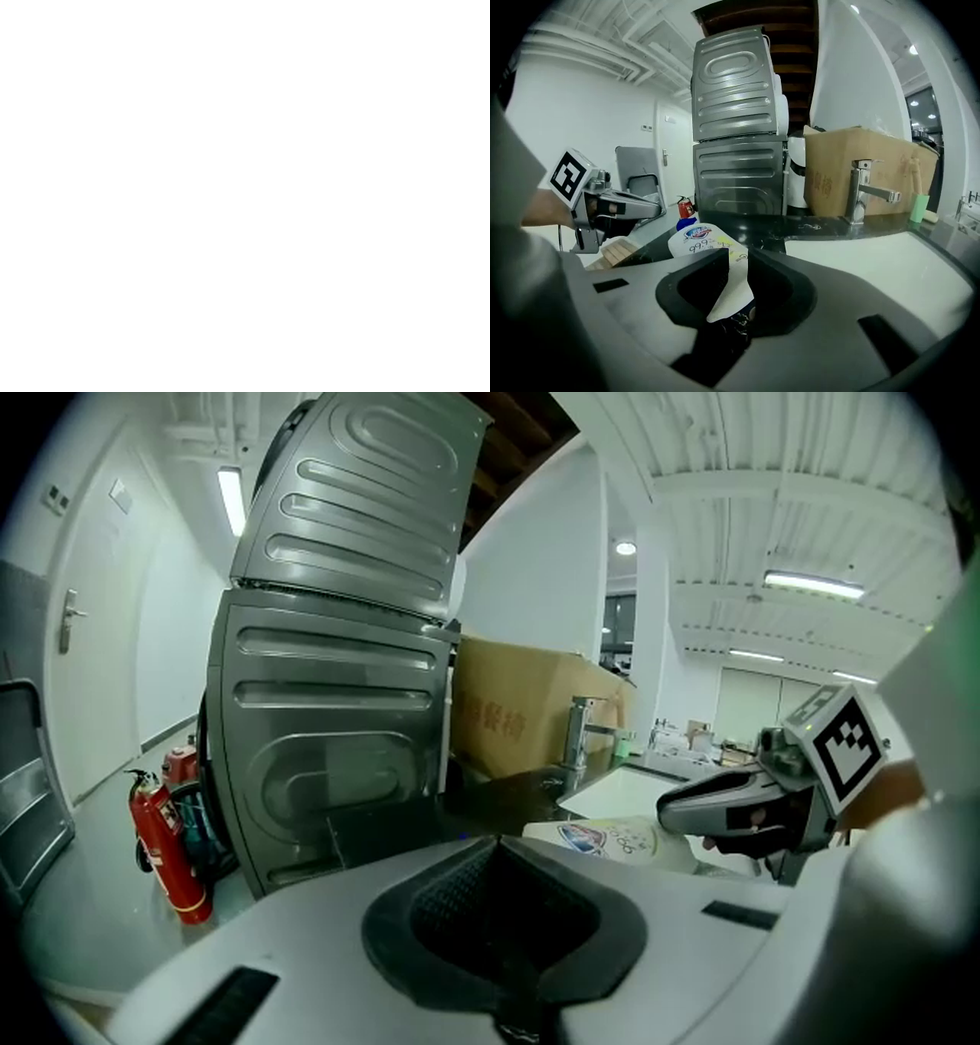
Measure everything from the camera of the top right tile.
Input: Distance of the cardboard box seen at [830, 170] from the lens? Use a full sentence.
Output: The cardboard box seen at [830, 170] sits 15.1 inches from the camera.
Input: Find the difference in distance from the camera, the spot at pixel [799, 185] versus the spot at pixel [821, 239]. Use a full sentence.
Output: How much farther the spot at pixel [799, 185] is than the spot at pixel [821, 239] from the camera: 34.6 inches.
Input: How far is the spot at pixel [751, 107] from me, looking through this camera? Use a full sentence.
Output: Along the camera's viewing axis, the spot at pixel [751, 107] is 19.7 inches out.
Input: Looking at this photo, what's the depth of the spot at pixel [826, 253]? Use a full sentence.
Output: The distance between the camera and the spot at pixel [826, 253] comes out to 7.3 inches.
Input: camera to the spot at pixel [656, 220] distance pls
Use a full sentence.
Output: The distance between the camera and the spot at pixel [656, 220] comes out to 61.8 inches.
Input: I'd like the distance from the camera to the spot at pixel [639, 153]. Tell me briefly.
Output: The spot at pixel [639, 153] sits 53.9 inches from the camera.
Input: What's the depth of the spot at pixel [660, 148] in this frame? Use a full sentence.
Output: Judging by eye, the spot at pixel [660, 148] is 75.7 inches from the camera.
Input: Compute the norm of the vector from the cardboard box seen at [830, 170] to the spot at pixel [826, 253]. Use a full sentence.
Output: The distance of the cardboard box seen at [830, 170] from the spot at pixel [826, 253] is about 13.9 inches.
